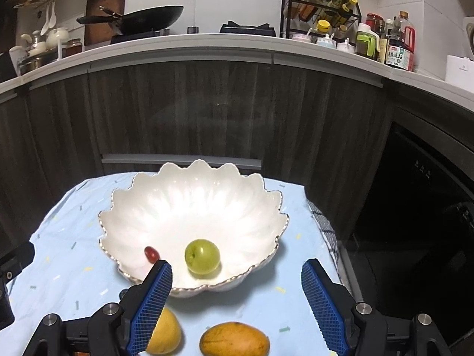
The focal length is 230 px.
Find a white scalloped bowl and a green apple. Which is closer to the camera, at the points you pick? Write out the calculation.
White scalloped bowl: pixel (176, 206), depth ≈ 42.3 cm
Green apple: pixel (203, 256), depth ≈ 28.7 cm
Depths: 28.7 < 42.3
Closer: green apple
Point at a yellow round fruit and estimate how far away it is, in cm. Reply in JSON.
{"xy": [166, 339], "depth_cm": 19.5}
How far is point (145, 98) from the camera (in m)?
0.613
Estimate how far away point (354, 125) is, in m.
0.628
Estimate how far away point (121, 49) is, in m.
0.493
